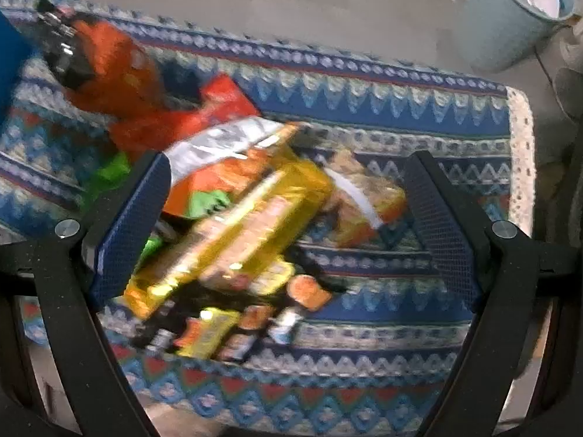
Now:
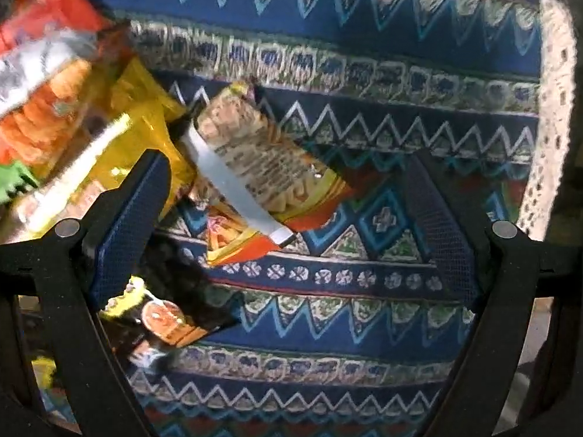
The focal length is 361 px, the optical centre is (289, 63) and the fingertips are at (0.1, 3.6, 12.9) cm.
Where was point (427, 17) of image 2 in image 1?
[441, 110]
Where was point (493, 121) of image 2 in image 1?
[483, 160]
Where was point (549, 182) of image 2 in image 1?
[526, 195]
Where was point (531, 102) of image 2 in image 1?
[506, 149]
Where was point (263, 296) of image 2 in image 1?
[359, 281]
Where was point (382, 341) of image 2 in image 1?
[436, 309]
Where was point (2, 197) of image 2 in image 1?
[201, 213]
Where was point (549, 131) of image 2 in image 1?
[520, 165]
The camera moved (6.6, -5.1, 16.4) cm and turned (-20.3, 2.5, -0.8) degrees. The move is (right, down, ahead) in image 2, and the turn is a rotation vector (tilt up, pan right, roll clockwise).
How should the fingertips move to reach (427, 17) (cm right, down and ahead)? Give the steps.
In image 1: (441, 110)
Lens distortion: too large to triangulate
Depth ≈ 20.1 cm
Right of the camera ≈ 8.2 cm
Down from the camera ≈ -2.7 cm
Offset = (right, down, depth) − fingertips = (8.2, -2.7, 20.1) − (0.1, 3.6, 12.9) = (8.1, -6.3, 7.2) cm
Between the fingers? no
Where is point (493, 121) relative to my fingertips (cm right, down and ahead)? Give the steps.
In image 1: (483, 160)
Lens distortion: too large to triangulate
Depth ≈ 19.1 cm
Right of the camera ≈ 12.3 cm
Down from the camera ≈ 3.5 cm
Offset = (right, down, depth) − fingertips = (12.3, 3.5, 19.1) − (0.1, 3.6, 12.9) = (12.2, -0.1, 6.2) cm
Between the fingers? no
